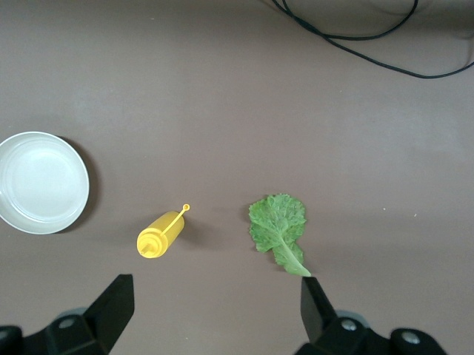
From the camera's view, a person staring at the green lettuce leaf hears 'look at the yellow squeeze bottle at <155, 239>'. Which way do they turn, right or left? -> Left.
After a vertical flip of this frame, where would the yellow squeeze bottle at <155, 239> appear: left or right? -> Left.
